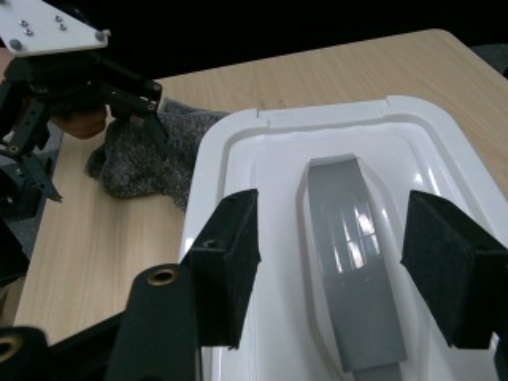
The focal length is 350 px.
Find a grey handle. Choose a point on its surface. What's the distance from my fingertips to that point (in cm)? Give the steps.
Where the fingertips would meet: pixel (325, 210), depth ~ 11.2 cm
Grey handle: pixel (351, 262), depth ~ 13.7 cm
Ahead = object depth - fingertip depth = 13.7 - 11.2 = 2.5 cm
Right of the fingertips ~ 1.2 cm
Down from the fingertips ~ 2.2 cm
Straight-line distance = sqrt(ahead**2 + right**2 + down**2) = sqrt(2.5**2 + 1.2**2 + 2.2**2) = 3.5 cm
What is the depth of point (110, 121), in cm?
42.0
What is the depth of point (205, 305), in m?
0.072
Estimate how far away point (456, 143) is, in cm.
21.7
